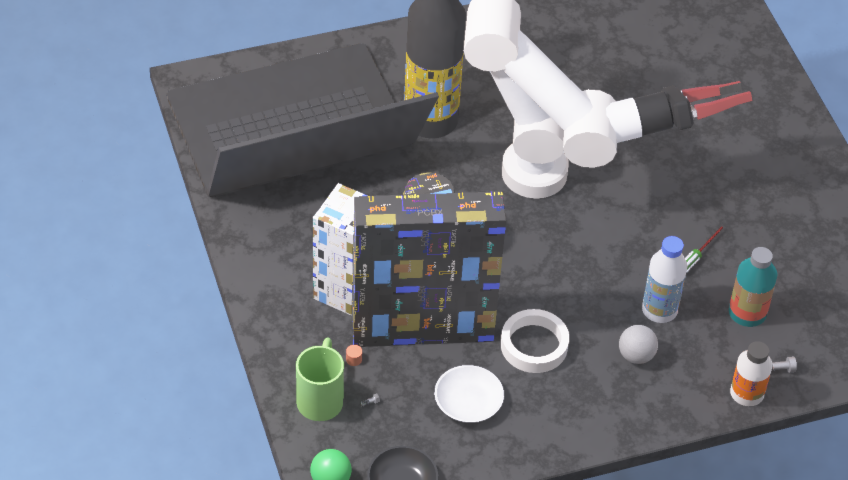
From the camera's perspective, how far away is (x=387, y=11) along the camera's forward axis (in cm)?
451.8

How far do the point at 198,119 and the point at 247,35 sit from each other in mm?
1073

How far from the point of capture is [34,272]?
4.05 m

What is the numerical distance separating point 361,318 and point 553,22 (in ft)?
2.46

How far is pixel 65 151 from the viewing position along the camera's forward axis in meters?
4.24

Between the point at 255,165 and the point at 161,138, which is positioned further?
the point at 161,138

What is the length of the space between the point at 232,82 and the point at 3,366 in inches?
31.38

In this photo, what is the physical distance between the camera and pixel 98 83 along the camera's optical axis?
4357 mm

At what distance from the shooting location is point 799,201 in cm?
336.5

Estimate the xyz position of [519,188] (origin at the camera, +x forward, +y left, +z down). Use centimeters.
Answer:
(333.6, -14.8, -8.0)

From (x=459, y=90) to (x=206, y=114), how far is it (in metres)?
0.40

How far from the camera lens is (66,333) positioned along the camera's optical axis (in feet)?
12.99

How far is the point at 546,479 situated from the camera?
3.02m

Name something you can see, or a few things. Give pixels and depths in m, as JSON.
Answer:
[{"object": "screwdriver", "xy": [697, 253], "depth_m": 3.270}]

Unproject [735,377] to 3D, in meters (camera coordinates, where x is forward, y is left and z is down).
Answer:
(3.093, -0.447, 0.197)

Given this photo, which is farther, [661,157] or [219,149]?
[661,157]

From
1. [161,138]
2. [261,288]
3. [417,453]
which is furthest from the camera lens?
[161,138]

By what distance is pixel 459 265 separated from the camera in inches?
119.02
